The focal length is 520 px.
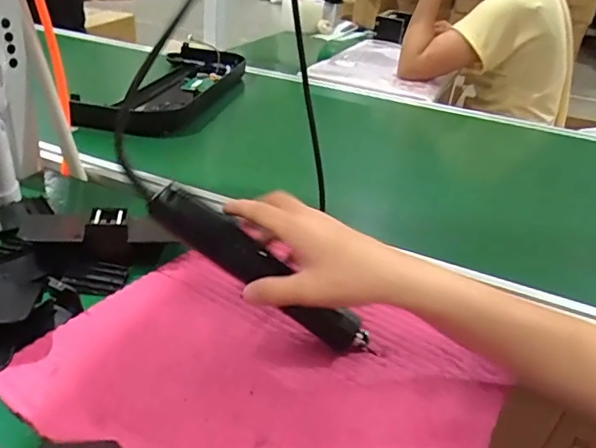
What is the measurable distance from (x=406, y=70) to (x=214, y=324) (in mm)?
979

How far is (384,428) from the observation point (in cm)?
37.4

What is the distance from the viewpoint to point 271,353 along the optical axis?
1.387ft

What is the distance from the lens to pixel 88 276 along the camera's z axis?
482mm

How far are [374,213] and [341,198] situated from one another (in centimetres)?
9.1

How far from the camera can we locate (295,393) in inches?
15.40

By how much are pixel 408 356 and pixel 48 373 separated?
285 mm

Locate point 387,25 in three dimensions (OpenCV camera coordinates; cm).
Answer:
(27.3, -61.0, 157.9)

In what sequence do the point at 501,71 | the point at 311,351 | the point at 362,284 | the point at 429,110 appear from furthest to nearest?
the point at 501,71
the point at 429,110
the point at 311,351
the point at 362,284

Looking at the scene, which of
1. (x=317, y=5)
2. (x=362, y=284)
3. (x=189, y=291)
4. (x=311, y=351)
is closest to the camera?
(x=362, y=284)

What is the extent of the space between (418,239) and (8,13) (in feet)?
3.261

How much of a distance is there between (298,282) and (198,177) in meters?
0.546

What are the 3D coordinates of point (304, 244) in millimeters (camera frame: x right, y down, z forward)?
(4, 15, 367)

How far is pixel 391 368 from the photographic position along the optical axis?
427 millimetres

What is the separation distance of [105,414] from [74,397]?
0.094ft

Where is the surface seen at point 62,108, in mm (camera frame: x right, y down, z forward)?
(-296, -145, 629)

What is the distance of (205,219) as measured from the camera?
1.353 ft

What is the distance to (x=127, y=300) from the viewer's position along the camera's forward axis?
459mm

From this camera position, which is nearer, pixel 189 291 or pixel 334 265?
pixel 334 265

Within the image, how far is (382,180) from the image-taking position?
124.0 cm

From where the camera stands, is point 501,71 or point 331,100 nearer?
point 331,100

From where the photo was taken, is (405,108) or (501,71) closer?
(405,108)

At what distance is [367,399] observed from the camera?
0.394 m
